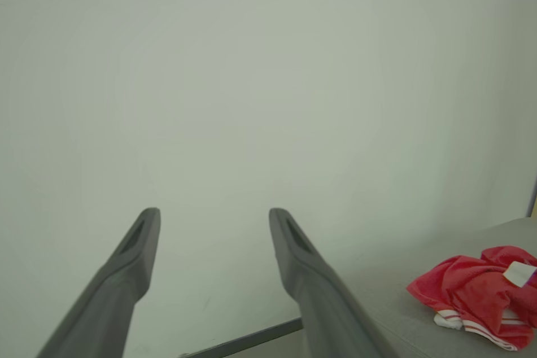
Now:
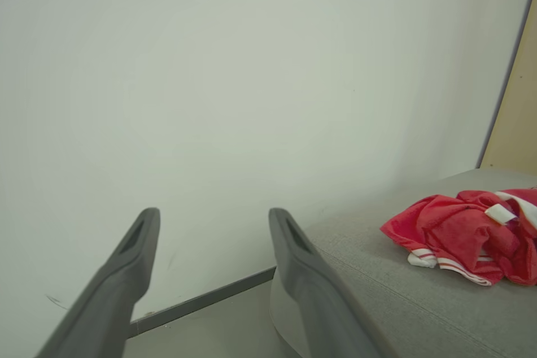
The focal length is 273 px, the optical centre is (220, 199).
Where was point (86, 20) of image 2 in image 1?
[145, 102]
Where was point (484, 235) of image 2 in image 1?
[505, 299]
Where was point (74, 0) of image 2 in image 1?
[137, 88]
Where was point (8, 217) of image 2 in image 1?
[72, 260]
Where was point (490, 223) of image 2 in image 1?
[509, 286]
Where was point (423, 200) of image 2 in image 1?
[447, 261]
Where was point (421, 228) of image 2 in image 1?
[445, 290]
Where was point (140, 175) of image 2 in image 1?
[182, 225]
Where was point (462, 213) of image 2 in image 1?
[482, 275]
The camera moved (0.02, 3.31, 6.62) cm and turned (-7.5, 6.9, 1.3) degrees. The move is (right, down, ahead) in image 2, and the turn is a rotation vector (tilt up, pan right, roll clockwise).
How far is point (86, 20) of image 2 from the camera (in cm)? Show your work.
In image 1: (145, 102)
Lens distortion: too large to triangulate
Estimated depth ≈ 44.0 cm
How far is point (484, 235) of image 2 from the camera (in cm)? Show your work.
In image 1: (505, 299)
Lens distortion: too large to triangulate
Estimated depth ≈ 34.1 cm
